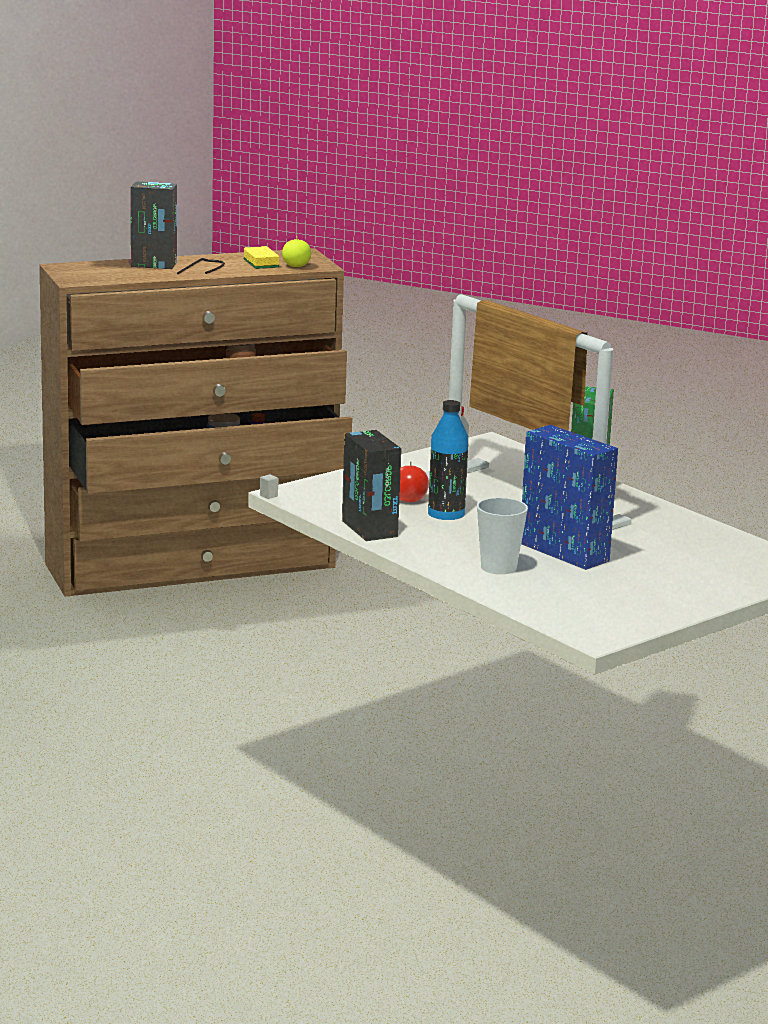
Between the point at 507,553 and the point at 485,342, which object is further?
the point at 485,342

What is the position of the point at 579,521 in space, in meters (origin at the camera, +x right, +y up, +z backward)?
(0.321, -0.016, -3.710)

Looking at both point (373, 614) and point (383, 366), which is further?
point (383, 366)

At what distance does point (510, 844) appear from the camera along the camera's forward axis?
415.3 cm

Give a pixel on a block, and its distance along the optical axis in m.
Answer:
(268, 486), 3.972 m

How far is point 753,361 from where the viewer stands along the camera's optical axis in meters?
7.083

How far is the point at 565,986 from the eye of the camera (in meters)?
3.716

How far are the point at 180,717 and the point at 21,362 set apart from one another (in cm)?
246.9

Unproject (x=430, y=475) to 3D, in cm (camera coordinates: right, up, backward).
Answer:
(8.0, 6.3, -391.2)

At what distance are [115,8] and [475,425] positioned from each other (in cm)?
191.8

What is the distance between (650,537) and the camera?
12.709 feet

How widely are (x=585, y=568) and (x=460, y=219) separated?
4.048m

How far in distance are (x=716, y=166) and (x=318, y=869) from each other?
12.416 ft

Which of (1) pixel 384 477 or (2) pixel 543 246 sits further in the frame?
(2) pixel 543 246

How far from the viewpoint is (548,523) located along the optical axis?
376.3 centimetres

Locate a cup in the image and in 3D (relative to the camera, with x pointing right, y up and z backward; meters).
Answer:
(500, 533), at (0.188, -0.035, -3.659)

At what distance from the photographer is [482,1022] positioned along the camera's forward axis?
3.610 m

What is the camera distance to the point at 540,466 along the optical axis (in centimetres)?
374.7

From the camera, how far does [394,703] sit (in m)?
4.692
